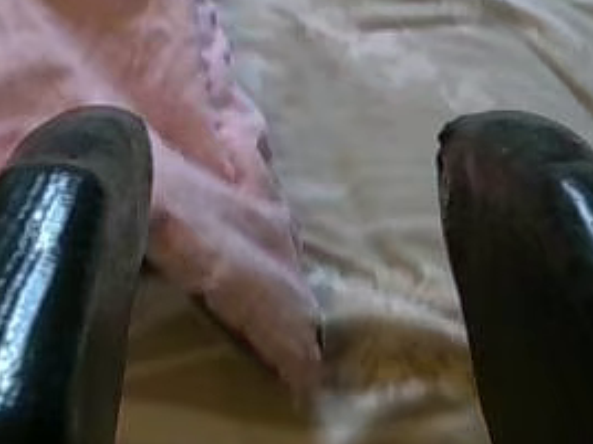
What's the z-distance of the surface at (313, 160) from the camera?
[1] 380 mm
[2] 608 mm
1
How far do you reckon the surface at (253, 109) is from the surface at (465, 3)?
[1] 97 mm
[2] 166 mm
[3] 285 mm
2
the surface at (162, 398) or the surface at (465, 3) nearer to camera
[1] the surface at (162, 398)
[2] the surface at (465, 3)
1
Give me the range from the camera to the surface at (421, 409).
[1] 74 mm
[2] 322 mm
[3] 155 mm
2
